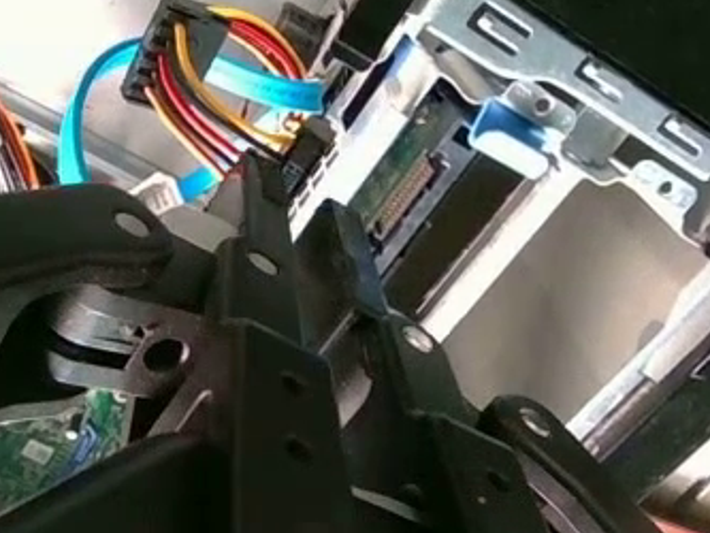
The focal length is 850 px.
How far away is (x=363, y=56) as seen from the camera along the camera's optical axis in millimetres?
161

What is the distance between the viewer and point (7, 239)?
92 mm

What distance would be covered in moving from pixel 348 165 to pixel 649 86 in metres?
0.066

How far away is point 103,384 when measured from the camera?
0.106 m

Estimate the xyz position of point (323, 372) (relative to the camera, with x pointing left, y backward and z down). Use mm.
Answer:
(4, -99, 12)

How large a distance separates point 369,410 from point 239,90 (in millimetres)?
117

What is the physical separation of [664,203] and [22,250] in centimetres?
15.3

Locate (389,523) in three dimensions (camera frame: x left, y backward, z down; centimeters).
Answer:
(-0.3, -9.2, 2.8)

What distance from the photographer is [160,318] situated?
4.28 inches

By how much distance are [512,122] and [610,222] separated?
0.105m

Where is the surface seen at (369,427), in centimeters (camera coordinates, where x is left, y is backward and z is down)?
(-0.2, -11.4, 2.1)

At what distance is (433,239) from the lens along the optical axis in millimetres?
202

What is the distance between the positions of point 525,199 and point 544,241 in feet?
0.353

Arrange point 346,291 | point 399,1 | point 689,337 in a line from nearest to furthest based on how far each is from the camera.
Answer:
point 346,291 → point 399,1 → point 689,337

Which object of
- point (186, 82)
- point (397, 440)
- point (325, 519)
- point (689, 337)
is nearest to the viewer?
point (325, 519)

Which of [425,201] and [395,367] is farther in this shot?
[425,201]

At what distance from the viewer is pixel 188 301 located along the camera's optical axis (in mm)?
113

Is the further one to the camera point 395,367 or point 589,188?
point 589,188

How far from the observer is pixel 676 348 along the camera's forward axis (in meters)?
0.206

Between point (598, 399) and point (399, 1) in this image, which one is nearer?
point (399, 1)

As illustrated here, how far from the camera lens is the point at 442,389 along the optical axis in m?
0.121

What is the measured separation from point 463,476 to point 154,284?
46mm

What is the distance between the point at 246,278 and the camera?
115mm
